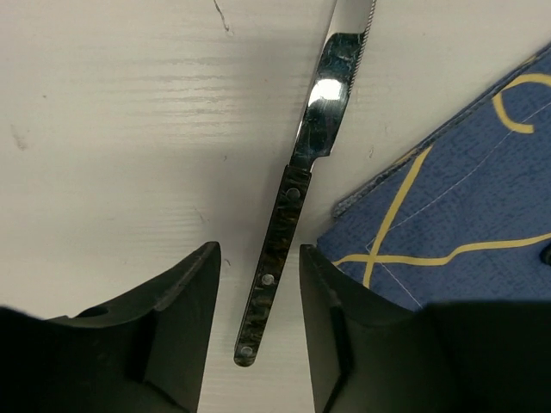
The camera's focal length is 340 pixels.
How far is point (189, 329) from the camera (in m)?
0.098
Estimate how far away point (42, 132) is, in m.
0.151
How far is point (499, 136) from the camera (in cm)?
15.1
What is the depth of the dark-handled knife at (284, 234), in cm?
17.0
